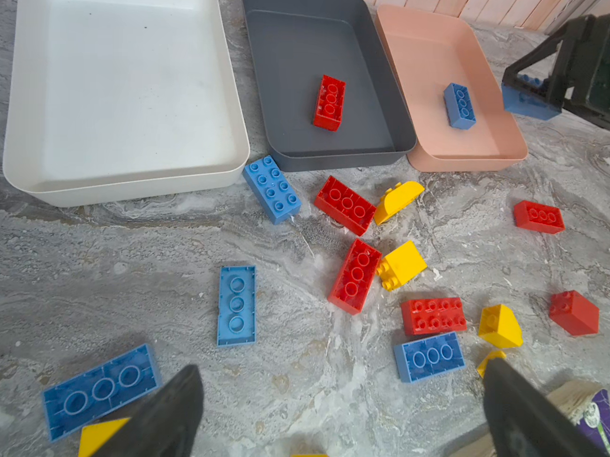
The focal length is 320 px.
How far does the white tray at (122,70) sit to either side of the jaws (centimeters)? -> Left: 24.1 centimetres
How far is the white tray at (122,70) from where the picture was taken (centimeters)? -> 35.0 centimetres
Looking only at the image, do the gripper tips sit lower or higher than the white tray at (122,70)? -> Lower
